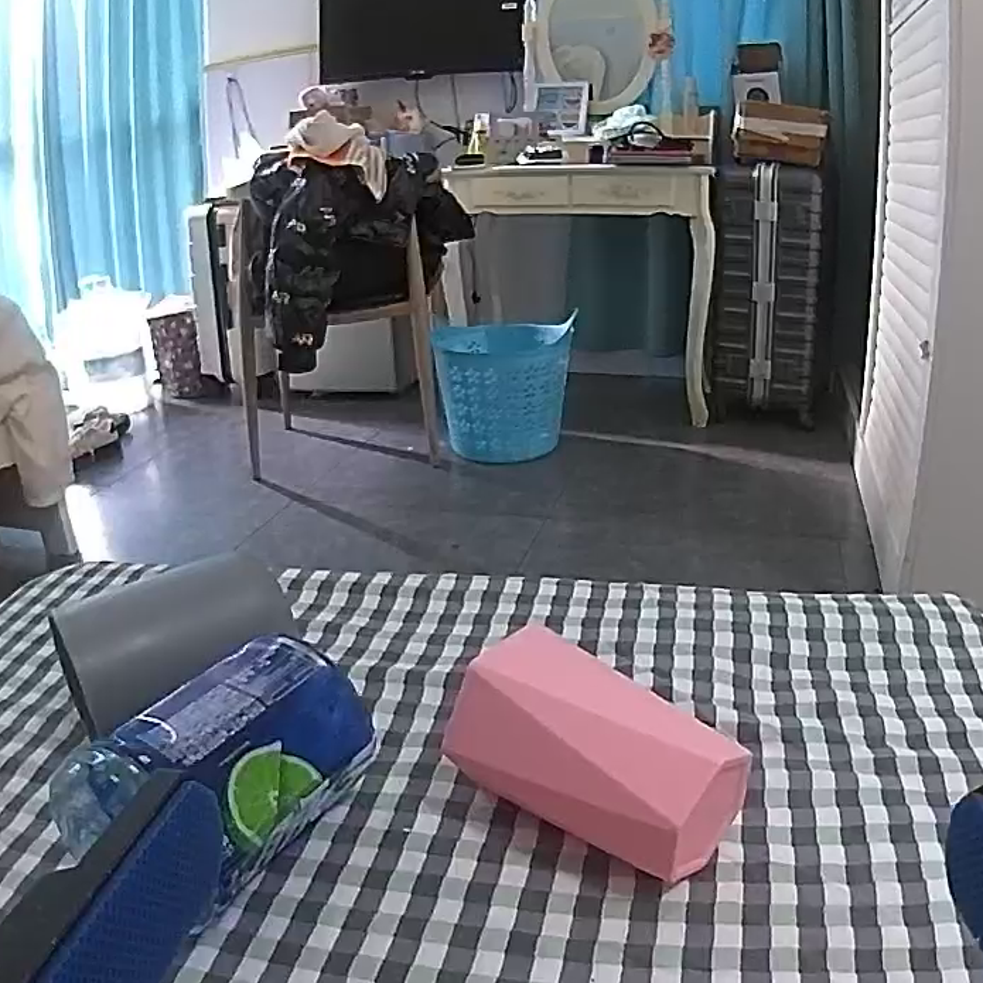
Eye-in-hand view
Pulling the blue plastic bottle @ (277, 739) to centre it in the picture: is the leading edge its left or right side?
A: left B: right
B
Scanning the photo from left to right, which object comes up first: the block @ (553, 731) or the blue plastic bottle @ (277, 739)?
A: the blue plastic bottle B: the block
A
